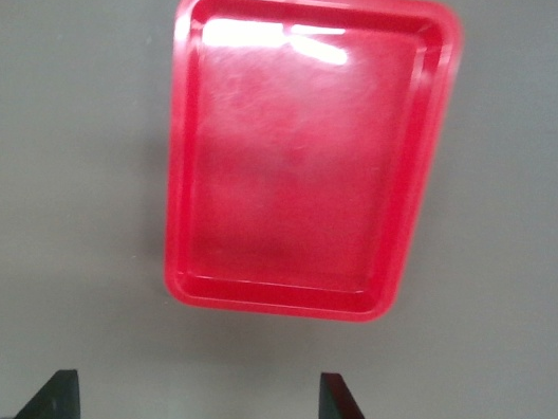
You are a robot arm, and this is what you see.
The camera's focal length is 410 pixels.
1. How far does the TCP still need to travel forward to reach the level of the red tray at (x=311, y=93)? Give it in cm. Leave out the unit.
27.6
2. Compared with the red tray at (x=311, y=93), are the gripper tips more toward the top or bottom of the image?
bottom
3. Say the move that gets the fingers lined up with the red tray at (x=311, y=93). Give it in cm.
9.6 right, 17.2 up
